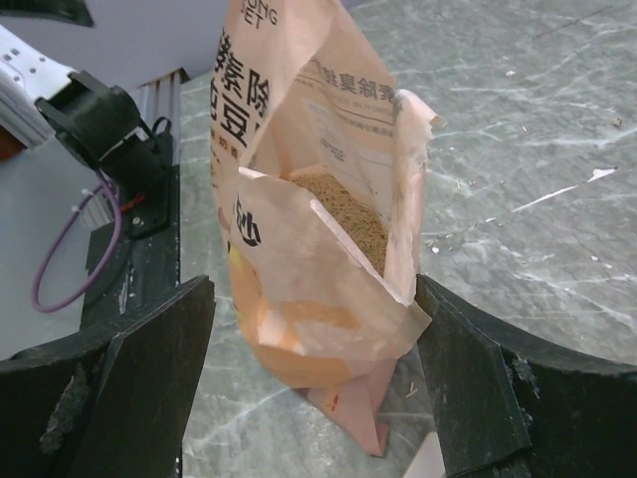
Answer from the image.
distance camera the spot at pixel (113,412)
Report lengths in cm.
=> It's about 8.0 centimeters away.
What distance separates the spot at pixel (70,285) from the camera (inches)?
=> Roughly 18.3 inches.
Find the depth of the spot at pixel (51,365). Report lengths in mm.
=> Estimated at 66 millimeters.
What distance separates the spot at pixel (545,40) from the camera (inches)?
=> 18.6 inches.
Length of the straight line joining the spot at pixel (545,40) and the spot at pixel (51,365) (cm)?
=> 57.7 centimeters
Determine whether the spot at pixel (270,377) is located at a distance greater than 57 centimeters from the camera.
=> nope
